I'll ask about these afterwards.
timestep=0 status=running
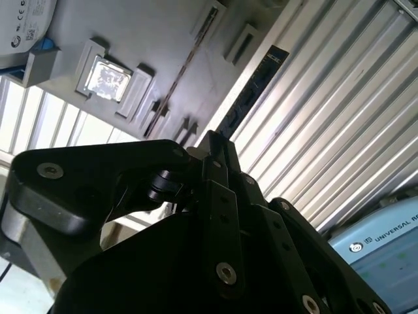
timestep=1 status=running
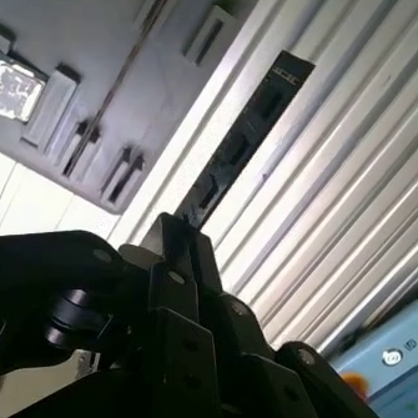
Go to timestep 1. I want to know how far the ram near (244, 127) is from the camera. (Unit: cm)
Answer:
approx. 14.6cm
